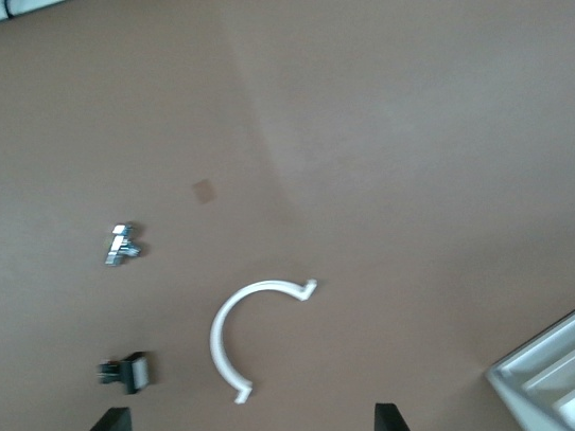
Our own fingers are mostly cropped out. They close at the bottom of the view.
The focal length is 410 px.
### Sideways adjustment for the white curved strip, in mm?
36 mm to the right

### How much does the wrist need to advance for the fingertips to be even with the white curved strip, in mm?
398 mm

